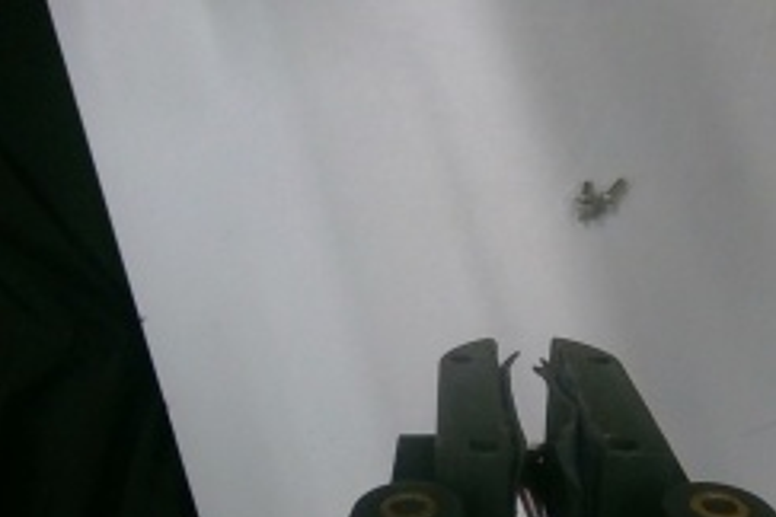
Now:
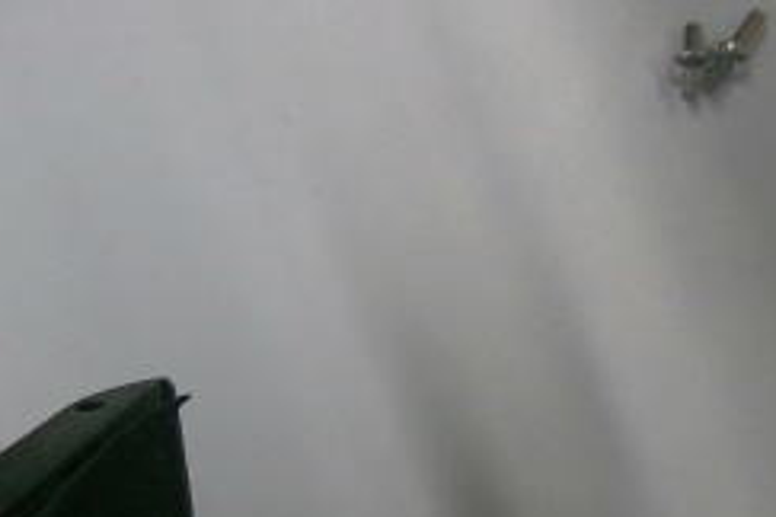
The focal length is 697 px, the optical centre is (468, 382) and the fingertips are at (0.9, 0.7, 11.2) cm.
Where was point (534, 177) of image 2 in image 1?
[495, 254]
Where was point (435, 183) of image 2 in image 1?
[440, 252]
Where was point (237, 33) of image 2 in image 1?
[334, 158]
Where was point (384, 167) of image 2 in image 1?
[411, 241]
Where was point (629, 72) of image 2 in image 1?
[552, 203]
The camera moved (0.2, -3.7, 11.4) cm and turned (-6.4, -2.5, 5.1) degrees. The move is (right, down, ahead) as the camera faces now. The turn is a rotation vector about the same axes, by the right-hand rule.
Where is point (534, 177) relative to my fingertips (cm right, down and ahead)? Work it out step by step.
Same point in image 1: (495, 254)
Lens distortion: small
Corrected for the turn = (495, 254) rotated by (6.4, 2.5, -5.1) degrees = (511, 168)
Disparity in x = 511 − 534 = -23 px
Pixels from centre = 511 − 468 = 43 px
Depth = (focal length × move right − pixels from centre × move ahead) ÷ disparity = (697 × 0.2 − 43 × 11.4) ÷ (-23) = (139.4 − 490.2) ÷ (-23) = -350.8 ÷ (-23) = 15.3 cm
Right of the camera = (x − centre x) × depth ÷ focal length = (534 − 468) × 15.3 ÷ 697 = 1.4 cm
Down from the camera = (y − centre y) × depth ÷ focal length = (177 − 382) × 15.3 ÷ 697 = -4.5 cm
From the fingertips = (right, down, depth) − fingertips = (1.4, -4.5, 15.3) − (0.9, 0.7, 11.2) = (0.5, -5.2, 4.1) cm
Is that point where the fingertips would close? no
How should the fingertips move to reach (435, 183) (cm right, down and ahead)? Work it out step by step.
Same point in image 1: (440, 252)
Lens distortion: small, but the point shifts too little to triangulate reliably
Depth by eye ≈ 15.6 cm
Right of the camera = (x − centre x) × depth ÷ focal length = (435 − 468) × 15.6 ÷ 697 = -0.7 cm
Down from the camera = (y − centre y) × depth ÷ focal length = (183 − 382) × 15.6 ÷ 697 = -4.5 cm
From the fingertips = (right, down, depth) − fingertips = (-0.7, -4.5, 15.6) − (0.9, 0.7, 11.2) = (-1.6, -5.2, 4.4) cm
Is that point where the fingertips would close? no
